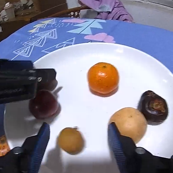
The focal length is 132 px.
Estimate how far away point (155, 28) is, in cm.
35.9
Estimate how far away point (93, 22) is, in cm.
41.1
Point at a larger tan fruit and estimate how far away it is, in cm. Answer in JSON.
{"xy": [128, 123], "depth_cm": 12.8}
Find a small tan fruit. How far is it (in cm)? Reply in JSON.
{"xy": [71, 140], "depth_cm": 12.9}
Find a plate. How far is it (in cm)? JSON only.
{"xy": [100, 45], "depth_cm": 24.9}
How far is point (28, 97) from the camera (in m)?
0.112
